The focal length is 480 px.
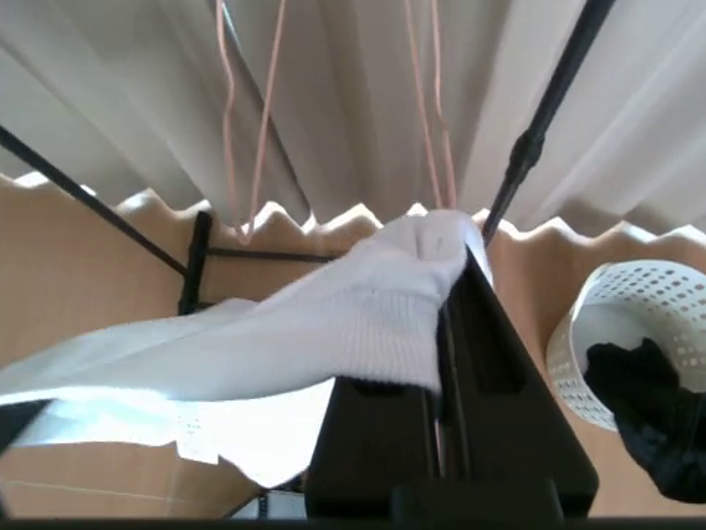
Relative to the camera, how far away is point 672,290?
3.551ft

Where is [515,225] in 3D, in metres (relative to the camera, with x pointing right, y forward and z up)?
(0.473, 1.351, 0.112)

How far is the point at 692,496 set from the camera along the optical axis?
0.871 m

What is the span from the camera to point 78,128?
44.42 inches

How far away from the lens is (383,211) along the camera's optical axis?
1.311 metres

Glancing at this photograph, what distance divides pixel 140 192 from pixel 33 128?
39.8 cm

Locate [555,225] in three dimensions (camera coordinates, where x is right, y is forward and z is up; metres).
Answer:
(0.605, 1.381, 0.115)

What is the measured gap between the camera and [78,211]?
1.554 meters

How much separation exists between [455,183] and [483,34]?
1.500ft

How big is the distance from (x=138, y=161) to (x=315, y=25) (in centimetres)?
67.2

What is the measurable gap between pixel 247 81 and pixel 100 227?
3.089 ft

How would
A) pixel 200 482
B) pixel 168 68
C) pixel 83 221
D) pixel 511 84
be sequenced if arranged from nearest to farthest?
pixel 511 84, pixel 168 68, pixel 200 482, pixel 83 221

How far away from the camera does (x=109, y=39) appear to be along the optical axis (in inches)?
29.92

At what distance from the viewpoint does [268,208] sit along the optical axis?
1479 millimetres

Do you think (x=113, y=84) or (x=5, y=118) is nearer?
(x=113, y=84)

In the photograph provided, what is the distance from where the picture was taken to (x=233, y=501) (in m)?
1.254

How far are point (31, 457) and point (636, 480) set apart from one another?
63.14 inches

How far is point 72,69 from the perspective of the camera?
0.876 meters

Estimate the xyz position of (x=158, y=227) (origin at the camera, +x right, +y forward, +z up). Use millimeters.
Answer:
(-593, 1508, 114)

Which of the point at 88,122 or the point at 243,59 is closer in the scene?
the point at 243,59

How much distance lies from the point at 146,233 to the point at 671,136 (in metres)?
1.394

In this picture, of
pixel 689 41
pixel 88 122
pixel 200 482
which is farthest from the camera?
pixel 200 482

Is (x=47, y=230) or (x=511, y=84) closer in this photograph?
(x=511, y=84)
